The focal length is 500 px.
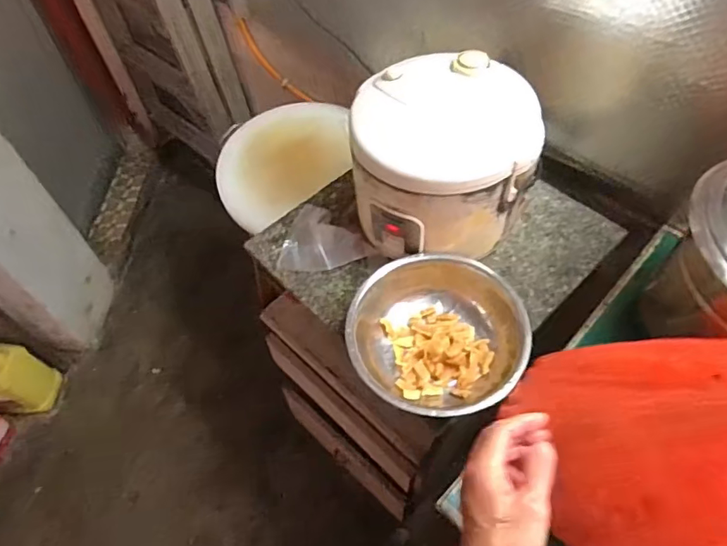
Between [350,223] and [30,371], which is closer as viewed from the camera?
[350,223]

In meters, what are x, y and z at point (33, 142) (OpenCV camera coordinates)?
(-1.080, -0.429, 1.645)

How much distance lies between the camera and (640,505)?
52.3 centimetres

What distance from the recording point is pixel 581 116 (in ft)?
3.19

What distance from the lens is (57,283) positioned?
144.2cm

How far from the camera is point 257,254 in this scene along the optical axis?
2.843 feet

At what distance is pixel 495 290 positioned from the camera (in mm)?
702

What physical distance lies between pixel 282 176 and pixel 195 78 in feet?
1.94

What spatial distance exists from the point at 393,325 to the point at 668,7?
559mm

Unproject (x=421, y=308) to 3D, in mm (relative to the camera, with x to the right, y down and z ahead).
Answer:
(86, 53, 747)

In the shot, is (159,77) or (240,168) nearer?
(240,168)

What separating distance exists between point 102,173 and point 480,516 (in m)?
1.99

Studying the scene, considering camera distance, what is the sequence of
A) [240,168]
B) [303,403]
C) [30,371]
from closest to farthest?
1. [240,168]
2. [303,403]
3. [30,371]

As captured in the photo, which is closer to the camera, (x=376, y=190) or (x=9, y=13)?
(x=376, y=190)

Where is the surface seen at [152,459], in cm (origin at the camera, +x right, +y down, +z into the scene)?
(-64.5, 57.0, 153.7)

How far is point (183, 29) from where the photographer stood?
1.38 metres

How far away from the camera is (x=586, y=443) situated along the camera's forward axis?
55.3 centimetres

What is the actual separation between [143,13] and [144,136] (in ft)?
1.67

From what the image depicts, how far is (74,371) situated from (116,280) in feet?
1.10

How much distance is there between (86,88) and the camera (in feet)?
6.06

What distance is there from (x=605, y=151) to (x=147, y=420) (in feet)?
4.75

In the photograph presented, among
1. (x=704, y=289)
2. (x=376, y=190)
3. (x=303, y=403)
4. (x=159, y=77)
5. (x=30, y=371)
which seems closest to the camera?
(x=704, y=289)

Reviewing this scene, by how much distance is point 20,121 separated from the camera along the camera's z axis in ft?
5.21
